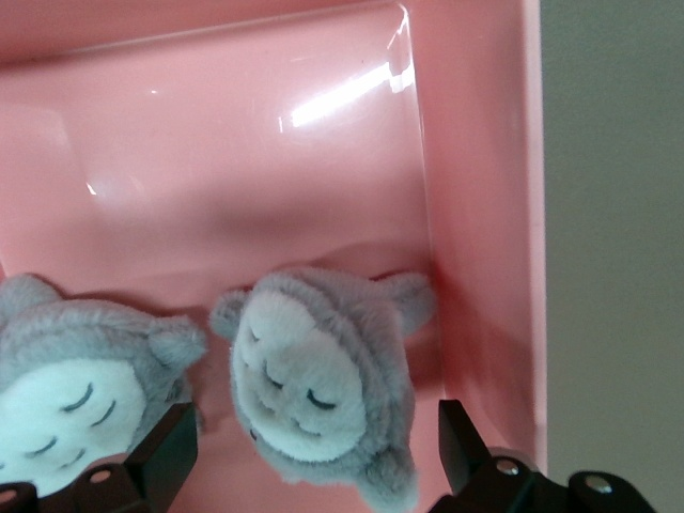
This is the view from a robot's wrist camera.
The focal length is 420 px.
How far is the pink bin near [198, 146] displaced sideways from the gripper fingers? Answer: Left by 2.2 in
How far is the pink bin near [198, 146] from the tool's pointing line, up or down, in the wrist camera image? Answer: Up by 4.2 in
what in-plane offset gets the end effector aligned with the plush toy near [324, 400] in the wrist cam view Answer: Right by 0.1 in, up by 0.4 in
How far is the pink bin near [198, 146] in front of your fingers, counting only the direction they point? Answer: 1.6 in
